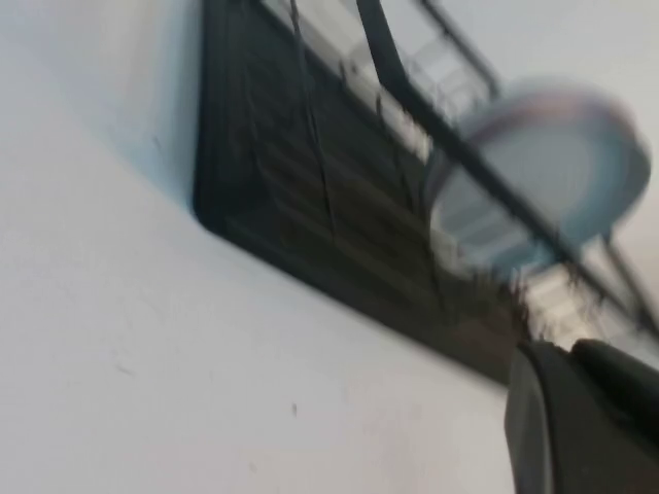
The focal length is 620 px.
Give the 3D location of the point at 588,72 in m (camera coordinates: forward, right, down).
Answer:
(0.849, 0.344, -0.243)

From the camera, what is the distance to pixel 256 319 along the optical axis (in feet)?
1.251

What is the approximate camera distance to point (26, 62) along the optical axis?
0.348 metres

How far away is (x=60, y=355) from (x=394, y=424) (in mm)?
242

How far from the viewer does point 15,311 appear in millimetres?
262

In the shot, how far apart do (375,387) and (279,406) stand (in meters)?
0.103

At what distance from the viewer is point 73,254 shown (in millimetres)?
302

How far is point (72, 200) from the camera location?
0.320m

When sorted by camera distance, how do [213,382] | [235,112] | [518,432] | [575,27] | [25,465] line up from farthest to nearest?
[575,27]
[235,112]
[213,382]
[25,465]
[518,432]

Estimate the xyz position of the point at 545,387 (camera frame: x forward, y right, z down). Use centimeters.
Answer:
(9.4, 3.2, 2.0)

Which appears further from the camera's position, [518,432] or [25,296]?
[25,296]

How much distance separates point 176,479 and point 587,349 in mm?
220

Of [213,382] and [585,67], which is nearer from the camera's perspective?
[213,382]

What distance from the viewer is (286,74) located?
0.566 m

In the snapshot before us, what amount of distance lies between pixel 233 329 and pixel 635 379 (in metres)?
0.284

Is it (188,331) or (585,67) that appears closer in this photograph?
(188,331)

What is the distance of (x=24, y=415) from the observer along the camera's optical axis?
241 millimetres

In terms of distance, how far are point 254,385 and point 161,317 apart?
2.59 inches

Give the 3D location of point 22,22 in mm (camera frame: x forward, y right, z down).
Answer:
(364, -179, -133)

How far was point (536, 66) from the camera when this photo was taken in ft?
2.756

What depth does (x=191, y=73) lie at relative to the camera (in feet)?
1.620

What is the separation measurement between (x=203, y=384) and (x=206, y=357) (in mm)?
16

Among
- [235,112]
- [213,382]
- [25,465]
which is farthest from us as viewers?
[235,112]
